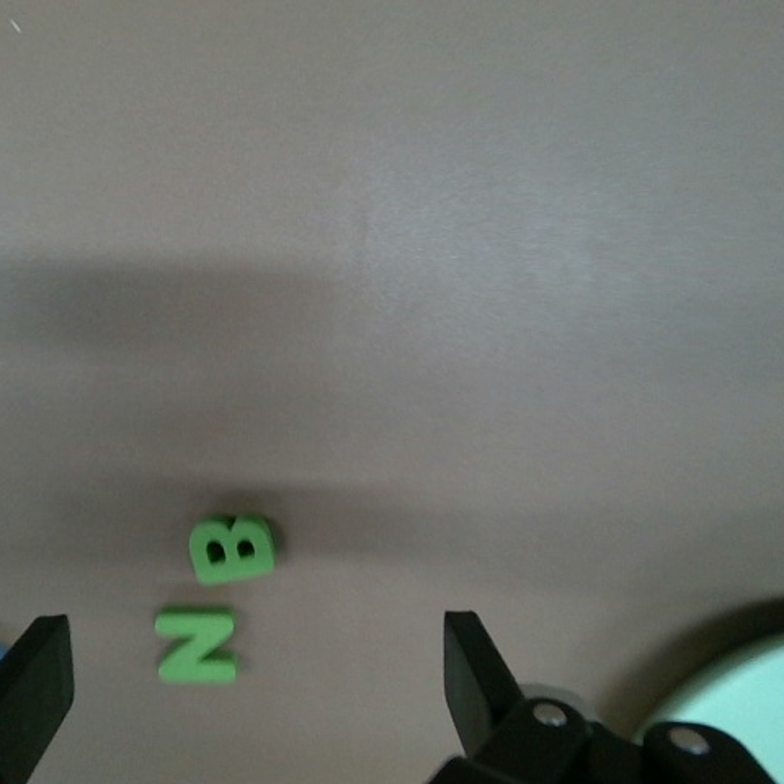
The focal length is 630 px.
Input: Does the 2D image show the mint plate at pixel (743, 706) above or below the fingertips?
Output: In the 2D image, the mint plate at pixel (743, 706) is below the fingertips.
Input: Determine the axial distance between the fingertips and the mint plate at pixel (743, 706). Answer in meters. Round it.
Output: 0.08 m or so.
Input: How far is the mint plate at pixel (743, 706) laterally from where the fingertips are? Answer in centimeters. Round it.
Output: Looks like 19 cm to the right.
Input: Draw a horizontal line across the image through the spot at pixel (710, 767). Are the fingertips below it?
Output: No.
